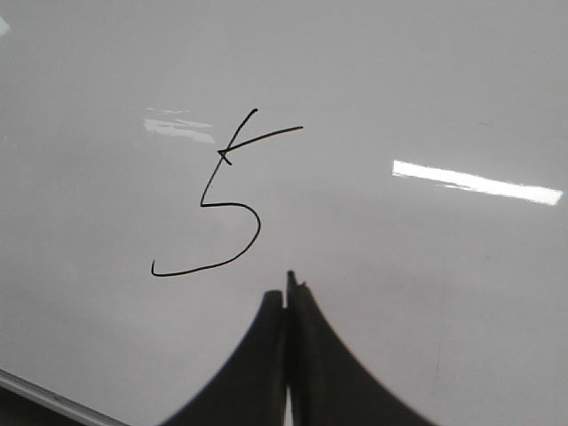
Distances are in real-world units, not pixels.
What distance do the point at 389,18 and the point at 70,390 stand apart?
1.569ft

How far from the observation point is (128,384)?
443mm

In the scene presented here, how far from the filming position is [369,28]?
1.199 ft

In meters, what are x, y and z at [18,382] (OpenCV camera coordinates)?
(-0.291, 0.199, 0.486)

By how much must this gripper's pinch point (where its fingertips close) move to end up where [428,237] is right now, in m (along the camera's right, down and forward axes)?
(0.115, -0.004, 0.236)

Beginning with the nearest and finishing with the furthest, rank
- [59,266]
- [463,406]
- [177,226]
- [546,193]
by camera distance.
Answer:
[546,193] → [463,406] → [177,226] → [59,266]

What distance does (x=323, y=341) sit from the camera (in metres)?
0.085

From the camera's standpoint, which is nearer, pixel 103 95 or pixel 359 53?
pixel 359 53

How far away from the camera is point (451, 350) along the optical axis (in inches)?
13.72

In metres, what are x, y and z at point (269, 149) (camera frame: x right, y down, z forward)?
(-0.011, -0.048, 0.393)

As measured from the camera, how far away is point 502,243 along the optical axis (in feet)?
1.101

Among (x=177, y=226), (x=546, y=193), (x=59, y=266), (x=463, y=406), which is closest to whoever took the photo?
(x=546, y=193)

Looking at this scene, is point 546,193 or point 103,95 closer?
point 546,193

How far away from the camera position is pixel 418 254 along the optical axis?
35.5cm

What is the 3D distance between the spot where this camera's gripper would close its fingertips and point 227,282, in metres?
0.299

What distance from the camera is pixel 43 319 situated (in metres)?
0.473

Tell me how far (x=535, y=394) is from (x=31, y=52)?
0.568 metres

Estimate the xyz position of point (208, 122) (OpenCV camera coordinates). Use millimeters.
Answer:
(-69, -75, 411)

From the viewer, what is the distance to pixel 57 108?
0.464 m

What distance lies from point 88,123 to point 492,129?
0.378 m

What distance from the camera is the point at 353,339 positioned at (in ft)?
1.223

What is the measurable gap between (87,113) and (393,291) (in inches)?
13.68

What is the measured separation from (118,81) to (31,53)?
115mm

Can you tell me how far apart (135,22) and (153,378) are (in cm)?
35.0

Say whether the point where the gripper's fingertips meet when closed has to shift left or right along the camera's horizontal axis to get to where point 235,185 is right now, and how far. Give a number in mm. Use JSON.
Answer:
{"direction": "left", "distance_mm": 45}

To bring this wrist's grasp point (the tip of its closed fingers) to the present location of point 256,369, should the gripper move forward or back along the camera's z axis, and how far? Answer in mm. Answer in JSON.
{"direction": "back", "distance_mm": 40}

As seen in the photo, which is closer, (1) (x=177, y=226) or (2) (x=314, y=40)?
(2) (x=314, y=40)
